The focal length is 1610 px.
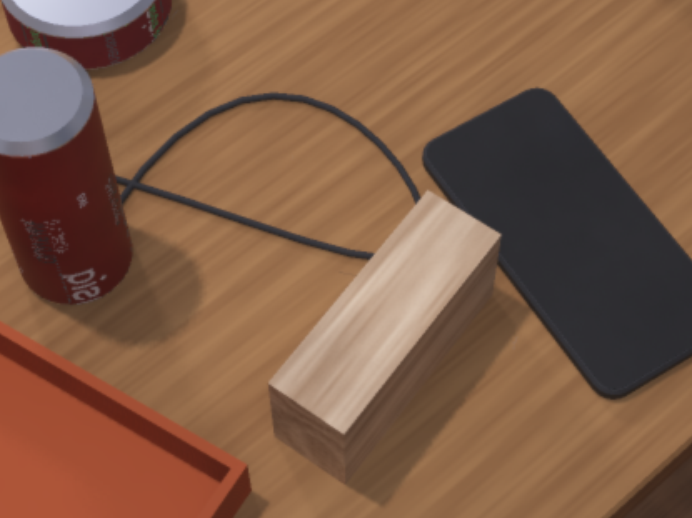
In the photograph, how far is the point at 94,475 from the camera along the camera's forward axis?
702 mm

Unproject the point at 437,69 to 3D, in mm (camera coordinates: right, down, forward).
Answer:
(46, -96, 810)

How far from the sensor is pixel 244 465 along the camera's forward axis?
2.214ft

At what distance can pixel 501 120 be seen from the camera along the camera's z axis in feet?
2.57

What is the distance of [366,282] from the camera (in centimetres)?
68.7

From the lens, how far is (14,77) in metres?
0.65

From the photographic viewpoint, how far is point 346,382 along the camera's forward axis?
2.179 ft

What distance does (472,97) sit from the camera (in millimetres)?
801

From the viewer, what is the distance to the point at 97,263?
0.72 m
